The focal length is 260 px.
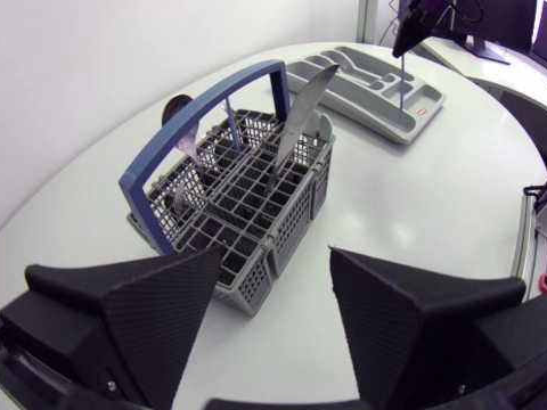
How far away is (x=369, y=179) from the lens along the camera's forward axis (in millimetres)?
407

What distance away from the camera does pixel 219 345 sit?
273 mm

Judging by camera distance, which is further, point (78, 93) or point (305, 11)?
point (305, 11)

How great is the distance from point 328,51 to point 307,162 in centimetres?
53.4

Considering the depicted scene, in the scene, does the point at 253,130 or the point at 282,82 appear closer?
the point at 282,82

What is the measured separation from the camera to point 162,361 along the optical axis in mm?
63

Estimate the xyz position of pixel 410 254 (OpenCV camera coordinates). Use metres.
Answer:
(0.190, 0.072, 0.320)

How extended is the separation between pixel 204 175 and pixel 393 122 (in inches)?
16.65

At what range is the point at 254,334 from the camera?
0.281m

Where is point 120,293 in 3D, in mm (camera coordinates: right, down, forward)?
(-35, 21, 49)

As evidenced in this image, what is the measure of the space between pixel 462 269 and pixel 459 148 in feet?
0.939

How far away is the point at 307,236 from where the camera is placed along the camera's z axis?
35.4 cm

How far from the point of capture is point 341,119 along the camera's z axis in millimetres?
512

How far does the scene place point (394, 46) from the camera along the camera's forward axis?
33.0 cm

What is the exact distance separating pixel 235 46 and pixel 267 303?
77.3 centimetres

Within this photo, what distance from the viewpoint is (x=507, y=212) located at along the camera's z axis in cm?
33.1

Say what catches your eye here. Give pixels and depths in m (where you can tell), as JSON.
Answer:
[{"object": "spoon", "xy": [176, 111]}, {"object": "knife", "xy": [303, 108], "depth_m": 0.180}]
